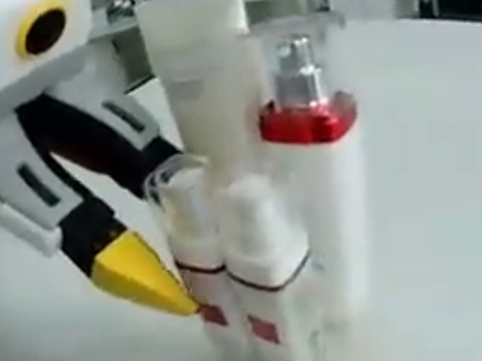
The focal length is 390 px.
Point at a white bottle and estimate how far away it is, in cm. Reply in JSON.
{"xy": [263, 239], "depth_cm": 14.1}
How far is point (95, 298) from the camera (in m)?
0.289
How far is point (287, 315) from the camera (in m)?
0.157
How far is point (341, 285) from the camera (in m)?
0.196
